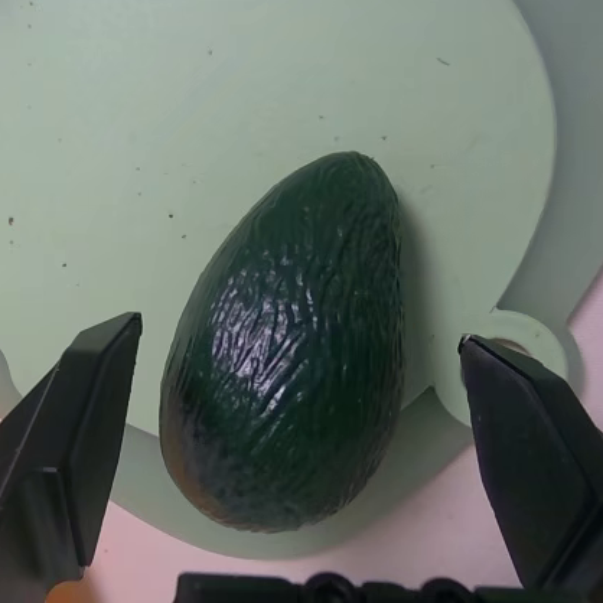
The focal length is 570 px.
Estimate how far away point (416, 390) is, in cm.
16.9
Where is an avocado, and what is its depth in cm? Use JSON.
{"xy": [286, 342], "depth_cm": 12.2}
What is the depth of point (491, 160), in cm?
15.4
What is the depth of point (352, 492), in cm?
13.8
